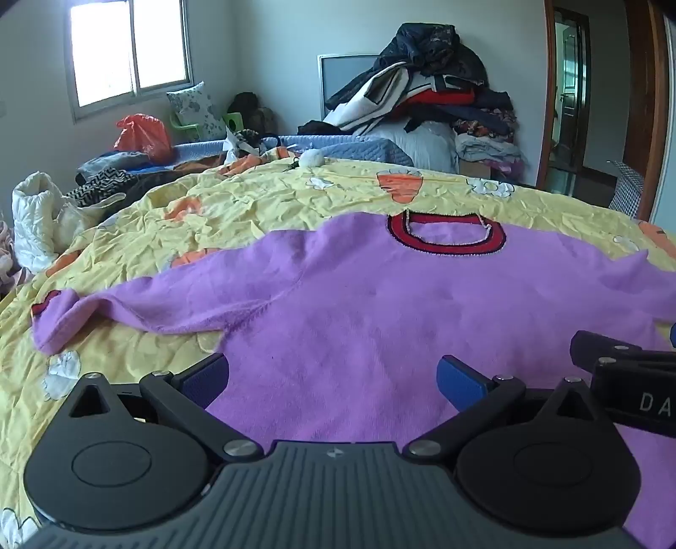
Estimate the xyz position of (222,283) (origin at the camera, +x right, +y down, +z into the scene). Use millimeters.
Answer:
(-127, 1, 343)

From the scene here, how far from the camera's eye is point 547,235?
384mm

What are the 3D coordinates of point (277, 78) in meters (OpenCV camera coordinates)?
(-0.514, -1.855, 2.397)

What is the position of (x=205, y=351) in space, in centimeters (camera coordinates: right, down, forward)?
(-11.7, 6.4, 26.7)

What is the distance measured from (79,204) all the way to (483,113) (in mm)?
2059

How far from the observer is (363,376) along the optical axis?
23.5 centimetres

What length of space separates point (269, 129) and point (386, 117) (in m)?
1.249

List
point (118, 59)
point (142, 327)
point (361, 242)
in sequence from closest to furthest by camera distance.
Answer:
point (142, 327), point (361, 242), point (118, 59)

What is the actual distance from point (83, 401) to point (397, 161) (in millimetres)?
1011

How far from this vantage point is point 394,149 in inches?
36.61

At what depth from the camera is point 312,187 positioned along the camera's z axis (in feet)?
1.869

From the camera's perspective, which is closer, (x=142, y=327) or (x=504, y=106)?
(x=142, y=327)

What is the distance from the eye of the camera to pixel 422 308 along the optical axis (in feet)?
0.948

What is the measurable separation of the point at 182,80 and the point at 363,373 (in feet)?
9.068

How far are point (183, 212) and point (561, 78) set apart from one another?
4752 millimetres

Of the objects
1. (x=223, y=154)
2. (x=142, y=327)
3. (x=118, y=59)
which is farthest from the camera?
(x=118, y=59)

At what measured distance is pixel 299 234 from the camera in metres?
0.411

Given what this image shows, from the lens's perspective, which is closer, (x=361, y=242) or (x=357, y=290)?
(x=357, y=290)

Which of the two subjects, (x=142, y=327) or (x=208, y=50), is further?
(x=208, y=50)

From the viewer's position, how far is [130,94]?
64.07 inches

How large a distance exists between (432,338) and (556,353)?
122 mm

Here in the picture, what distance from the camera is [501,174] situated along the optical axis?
1.783 metres

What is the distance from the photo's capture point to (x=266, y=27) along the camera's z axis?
2.096 metres
